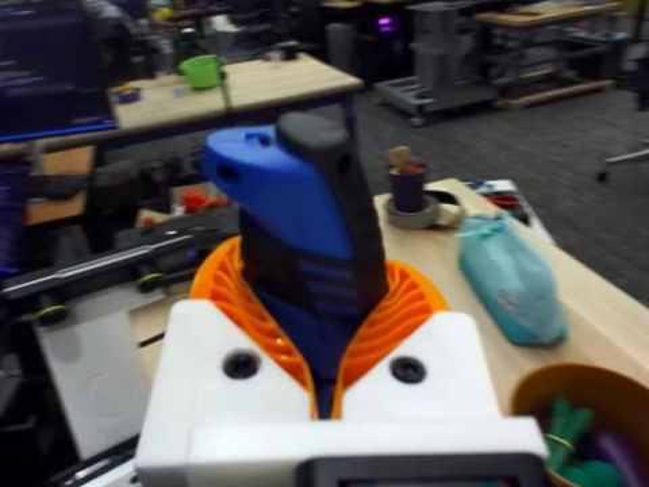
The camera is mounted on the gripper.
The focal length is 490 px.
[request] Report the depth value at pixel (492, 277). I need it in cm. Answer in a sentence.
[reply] Relative to the camera, pixel (492, 277) sits at a depth of 62.6 cm.
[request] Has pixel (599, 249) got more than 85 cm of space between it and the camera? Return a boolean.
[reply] true
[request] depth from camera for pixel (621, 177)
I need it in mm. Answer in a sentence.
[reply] Pixel (621, 177) has a depth from the camera of 2620 mm.
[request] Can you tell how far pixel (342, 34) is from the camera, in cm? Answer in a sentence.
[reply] From where the picture was taken, pixel (342, 34) is about 445.7 cm away.
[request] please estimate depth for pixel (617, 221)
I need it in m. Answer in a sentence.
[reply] The distance from the camera to pixel (617, 221) is 2.246 m.
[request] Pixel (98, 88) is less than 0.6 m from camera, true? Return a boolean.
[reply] false
